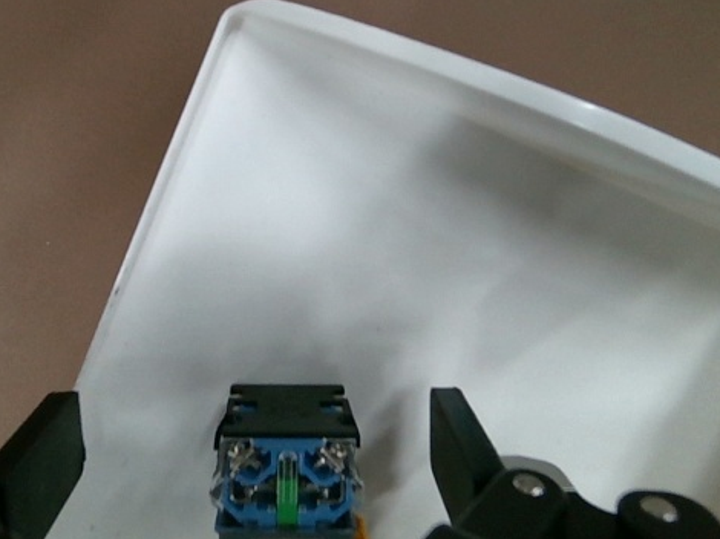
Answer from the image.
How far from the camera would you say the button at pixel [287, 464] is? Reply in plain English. It's 13.8 centimeters away.
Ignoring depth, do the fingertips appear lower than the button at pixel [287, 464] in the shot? No.
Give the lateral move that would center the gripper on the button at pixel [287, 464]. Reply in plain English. About 0.9 centimeters to the right.
